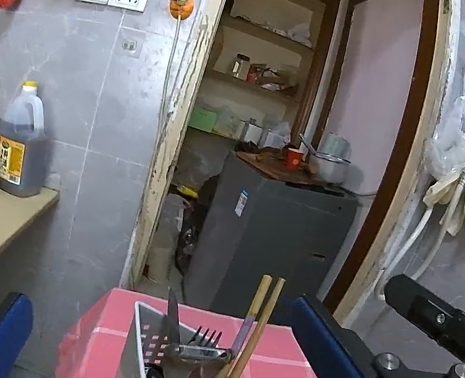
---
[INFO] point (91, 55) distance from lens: 60 cm.
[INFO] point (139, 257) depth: 77 cm.
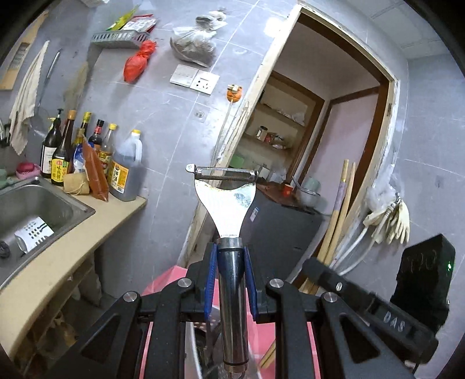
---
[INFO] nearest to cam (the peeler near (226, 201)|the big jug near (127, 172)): The peeler.
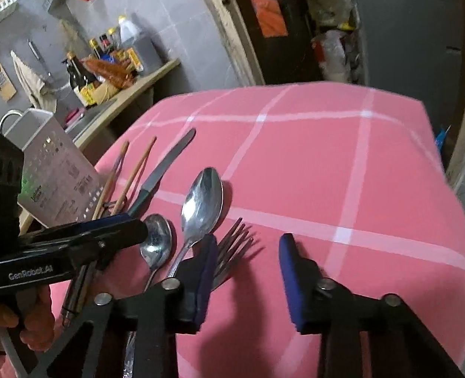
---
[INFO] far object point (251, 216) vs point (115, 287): Point (115, 287).
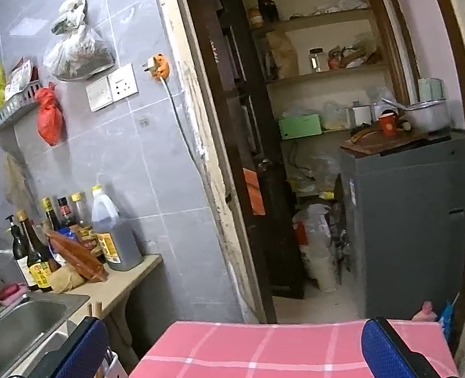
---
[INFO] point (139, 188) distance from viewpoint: 83 cm.
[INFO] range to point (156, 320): 95 cm.
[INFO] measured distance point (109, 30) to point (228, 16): 85 cm.
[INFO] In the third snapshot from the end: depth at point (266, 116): 187 cm.
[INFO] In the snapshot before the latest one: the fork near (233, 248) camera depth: 14 cm.
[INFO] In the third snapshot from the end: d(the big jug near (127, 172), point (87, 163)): 15 cm.
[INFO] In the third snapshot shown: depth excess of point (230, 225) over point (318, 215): 3 cm.
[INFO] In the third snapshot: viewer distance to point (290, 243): 11 cm.
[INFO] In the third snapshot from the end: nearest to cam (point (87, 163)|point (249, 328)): Point (249, 328).
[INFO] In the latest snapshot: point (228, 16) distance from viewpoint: 137 cm.
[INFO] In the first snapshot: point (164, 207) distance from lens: 166 cm.
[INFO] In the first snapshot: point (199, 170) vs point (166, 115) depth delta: 134 cm.
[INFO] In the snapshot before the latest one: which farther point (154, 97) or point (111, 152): Point (154, 97).
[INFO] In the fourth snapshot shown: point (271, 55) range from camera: 180 cm.
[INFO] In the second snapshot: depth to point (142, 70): 49 cm.
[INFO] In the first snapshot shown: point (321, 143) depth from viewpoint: 172 cm.
